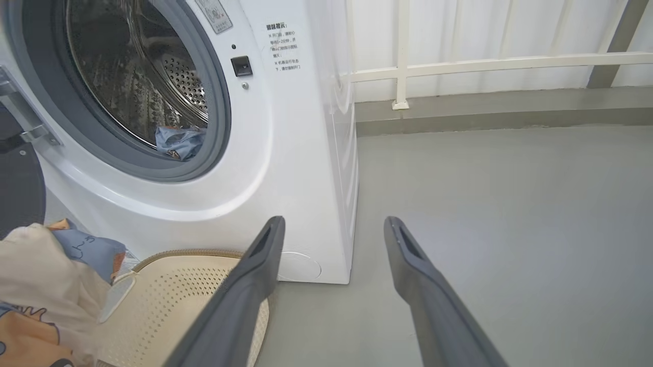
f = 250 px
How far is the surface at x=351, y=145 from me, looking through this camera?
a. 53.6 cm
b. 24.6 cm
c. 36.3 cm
a
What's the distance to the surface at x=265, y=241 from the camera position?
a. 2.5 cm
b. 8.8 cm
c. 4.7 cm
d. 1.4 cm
b
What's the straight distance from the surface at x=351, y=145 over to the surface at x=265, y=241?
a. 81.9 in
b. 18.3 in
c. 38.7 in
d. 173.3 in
b
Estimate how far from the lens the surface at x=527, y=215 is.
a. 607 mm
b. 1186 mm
a
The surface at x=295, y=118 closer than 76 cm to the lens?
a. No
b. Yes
b
